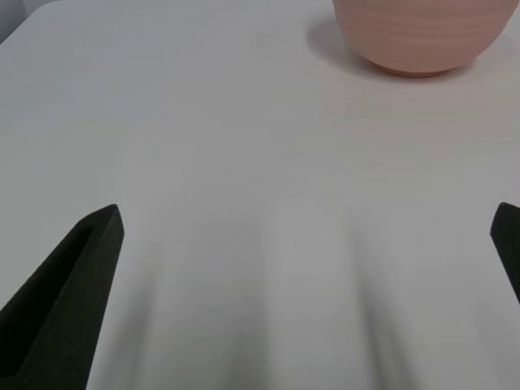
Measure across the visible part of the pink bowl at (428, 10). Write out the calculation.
True size ≈ 12.3 cm
Edges: (336, 19), (509, 19)
Apparent size = 509 − 336 = 173 px
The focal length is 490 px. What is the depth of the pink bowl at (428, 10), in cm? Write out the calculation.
Depth = focal length × true size ÷ apparent size = 490 × 12.3 ÷ 173 = 34.8 cm
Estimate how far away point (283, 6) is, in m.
0.54
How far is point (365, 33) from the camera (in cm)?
36.3
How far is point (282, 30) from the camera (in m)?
0.48
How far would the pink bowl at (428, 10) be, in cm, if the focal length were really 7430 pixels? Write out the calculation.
Depth = focal length × true size ÷ apparent size = 7430 × 12.3 ÷ 173 = 528.3 cm
